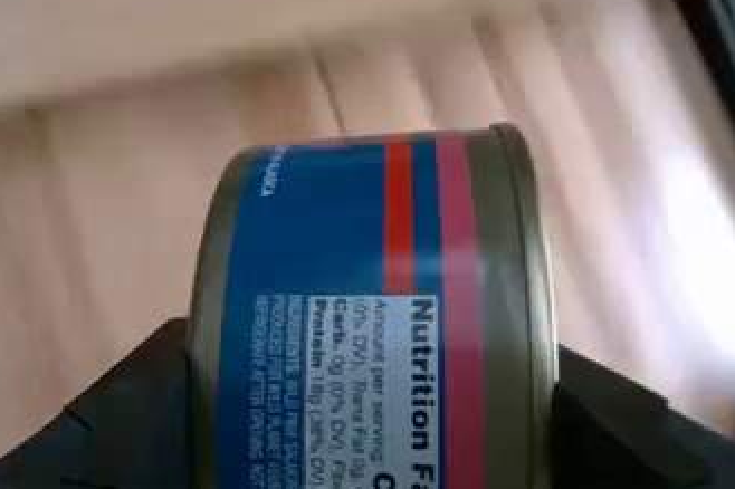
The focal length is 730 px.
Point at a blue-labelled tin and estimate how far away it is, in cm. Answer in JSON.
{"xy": [369, 409], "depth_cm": 8.1}
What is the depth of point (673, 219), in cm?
38.0
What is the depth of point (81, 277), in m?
0.280
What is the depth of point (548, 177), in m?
0.361
